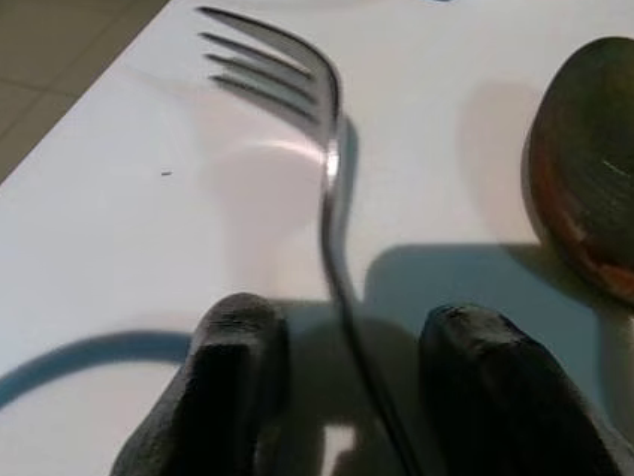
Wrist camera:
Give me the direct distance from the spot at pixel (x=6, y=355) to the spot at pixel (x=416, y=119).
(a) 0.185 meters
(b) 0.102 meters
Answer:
b
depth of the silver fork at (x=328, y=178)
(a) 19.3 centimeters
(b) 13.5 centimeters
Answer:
b
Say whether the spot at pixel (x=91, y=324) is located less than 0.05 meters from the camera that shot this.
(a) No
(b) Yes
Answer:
a
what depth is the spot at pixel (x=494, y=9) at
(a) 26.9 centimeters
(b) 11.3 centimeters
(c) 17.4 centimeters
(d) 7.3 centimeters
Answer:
c
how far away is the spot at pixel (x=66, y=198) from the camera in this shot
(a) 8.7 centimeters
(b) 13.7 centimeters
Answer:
b
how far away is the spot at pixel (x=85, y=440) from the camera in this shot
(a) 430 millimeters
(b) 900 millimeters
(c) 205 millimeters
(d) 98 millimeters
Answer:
d
